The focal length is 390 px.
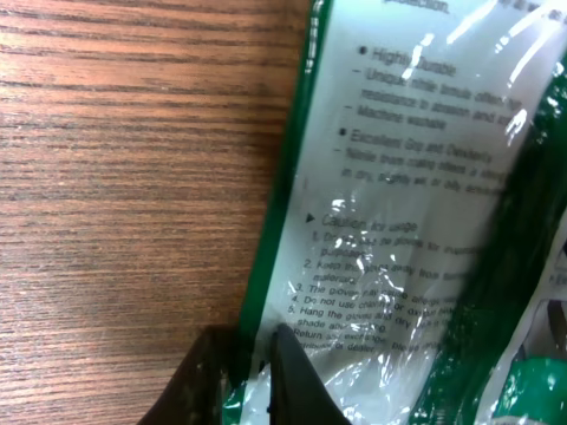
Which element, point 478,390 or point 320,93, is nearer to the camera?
point 320,93

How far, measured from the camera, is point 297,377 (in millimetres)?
69

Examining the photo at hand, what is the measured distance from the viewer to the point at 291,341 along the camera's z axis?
84mm

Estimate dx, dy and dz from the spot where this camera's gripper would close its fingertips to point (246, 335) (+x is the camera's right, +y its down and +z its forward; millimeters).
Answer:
(0, -3, 1)

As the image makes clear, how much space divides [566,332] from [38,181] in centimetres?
14.1

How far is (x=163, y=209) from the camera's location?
83 mm

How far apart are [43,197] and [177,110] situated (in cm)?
3.4

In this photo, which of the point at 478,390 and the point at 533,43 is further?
the point at 478,390

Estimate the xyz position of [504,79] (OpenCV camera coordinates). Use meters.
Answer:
(0.050, -0.030, 0.090)

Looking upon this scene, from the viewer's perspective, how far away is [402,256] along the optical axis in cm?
9.7

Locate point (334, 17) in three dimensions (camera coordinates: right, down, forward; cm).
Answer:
(1.0, -3.8, 7.5)

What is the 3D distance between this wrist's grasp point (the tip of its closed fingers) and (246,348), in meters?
0.002

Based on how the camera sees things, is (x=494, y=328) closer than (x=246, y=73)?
No

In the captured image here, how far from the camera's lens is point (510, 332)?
4.36 inches

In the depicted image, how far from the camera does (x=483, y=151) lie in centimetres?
9.5

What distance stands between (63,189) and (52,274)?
0.066 ft

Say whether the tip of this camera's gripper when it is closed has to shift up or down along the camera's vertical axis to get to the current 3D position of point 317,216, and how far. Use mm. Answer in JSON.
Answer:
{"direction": "up", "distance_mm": 33}

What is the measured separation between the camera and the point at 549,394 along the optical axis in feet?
0.40

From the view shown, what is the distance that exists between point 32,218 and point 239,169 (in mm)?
45

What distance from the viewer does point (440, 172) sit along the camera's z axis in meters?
0.09

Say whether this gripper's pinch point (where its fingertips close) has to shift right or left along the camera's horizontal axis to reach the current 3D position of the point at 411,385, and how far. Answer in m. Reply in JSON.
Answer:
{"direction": "right", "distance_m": 0.045}

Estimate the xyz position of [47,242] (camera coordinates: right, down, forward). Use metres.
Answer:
(-0.051, 0.007, 0.079)

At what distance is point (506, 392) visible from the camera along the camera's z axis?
0.12m

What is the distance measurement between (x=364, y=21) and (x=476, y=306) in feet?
0.26

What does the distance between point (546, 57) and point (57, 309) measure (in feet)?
0.41
